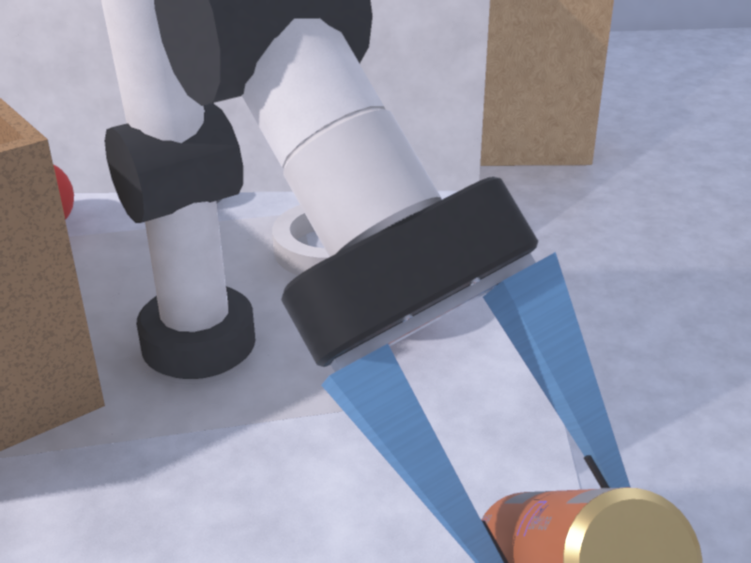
If you measured straight from the surface at [536, 79] to the surface at [718, 291] with a ruler, what would you get?
Answer:
0.90m.
Is the surface at [588, 195] nearer the camera than the surface at [37, 205], or is it the reverse?
Answer:
The surface at [37, 205].
Out of the surface at [245, 115] and the surface at [718, 291], which is closer in?
Answer:
The surface at [245, 115].
